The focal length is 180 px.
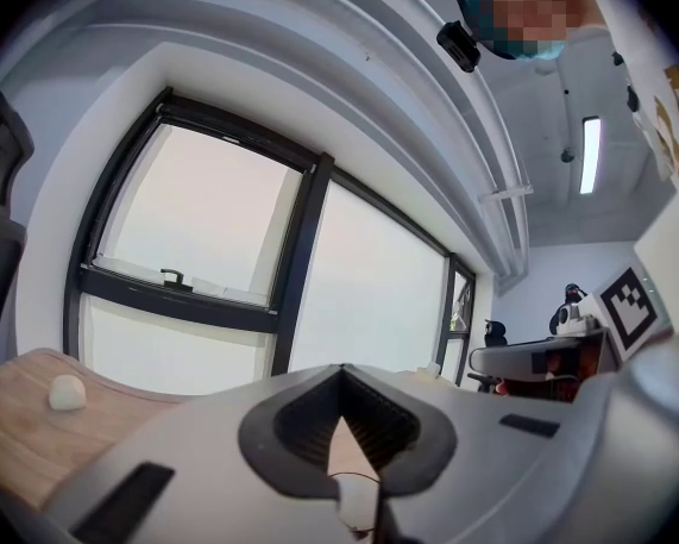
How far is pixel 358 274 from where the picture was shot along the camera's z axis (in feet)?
3.33

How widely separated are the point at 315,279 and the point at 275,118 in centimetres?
77.8

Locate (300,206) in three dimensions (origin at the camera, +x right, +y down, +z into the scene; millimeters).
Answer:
(-177, -298, 781)

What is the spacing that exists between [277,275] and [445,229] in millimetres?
1264

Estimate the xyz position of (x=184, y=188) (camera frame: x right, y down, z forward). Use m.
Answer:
(-0.607, -0.336, 0.544)

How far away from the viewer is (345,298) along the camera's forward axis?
0.96 meters

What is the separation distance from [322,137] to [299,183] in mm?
248

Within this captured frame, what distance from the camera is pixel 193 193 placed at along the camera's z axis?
22.19 inches

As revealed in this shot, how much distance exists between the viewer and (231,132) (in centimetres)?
59.8

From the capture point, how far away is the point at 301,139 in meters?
0.76

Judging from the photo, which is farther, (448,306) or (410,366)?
(448,306)

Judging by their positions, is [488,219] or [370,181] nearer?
[370,181]

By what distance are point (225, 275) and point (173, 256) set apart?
21.7cm

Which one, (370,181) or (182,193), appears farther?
(370,181)

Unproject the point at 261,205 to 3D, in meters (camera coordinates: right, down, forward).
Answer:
(-0.339, -0.292, 0.719)

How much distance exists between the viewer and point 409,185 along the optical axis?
3.051ft

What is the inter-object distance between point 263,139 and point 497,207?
63.38 inches

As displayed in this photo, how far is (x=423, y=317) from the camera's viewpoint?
4.565ft

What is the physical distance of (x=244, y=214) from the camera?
682mm

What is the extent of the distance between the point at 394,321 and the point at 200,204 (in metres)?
1.26

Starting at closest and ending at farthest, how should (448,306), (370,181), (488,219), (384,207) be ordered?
(370,181), (384,207), (488,219), (448,306)

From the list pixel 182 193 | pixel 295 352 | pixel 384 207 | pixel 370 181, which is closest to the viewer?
pixel 182 193

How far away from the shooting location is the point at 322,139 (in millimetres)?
747
